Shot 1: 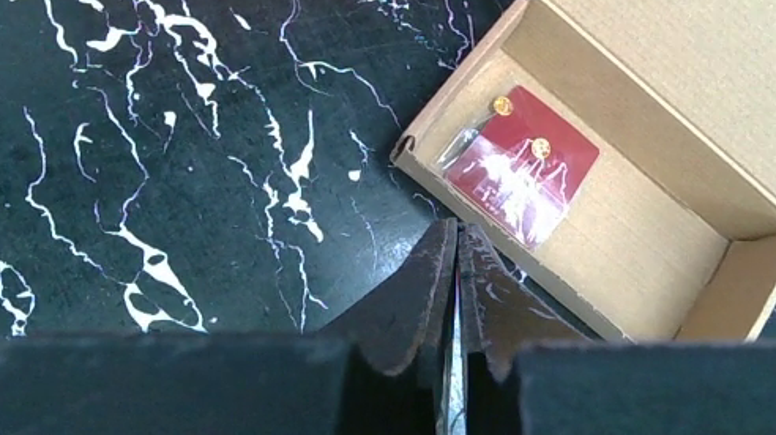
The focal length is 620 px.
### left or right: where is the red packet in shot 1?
right

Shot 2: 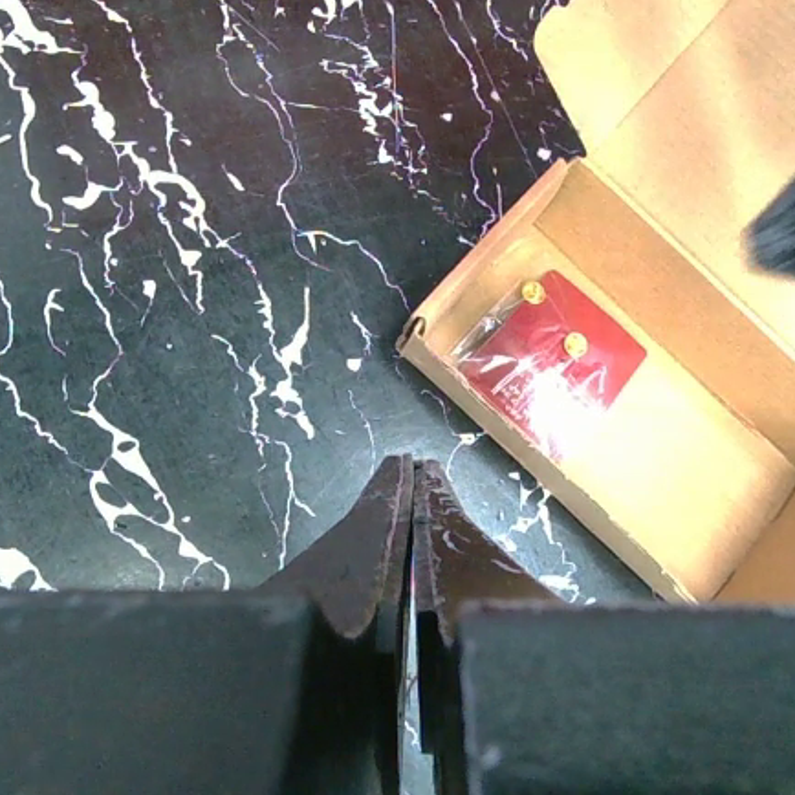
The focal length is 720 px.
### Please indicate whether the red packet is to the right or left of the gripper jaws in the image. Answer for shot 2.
right

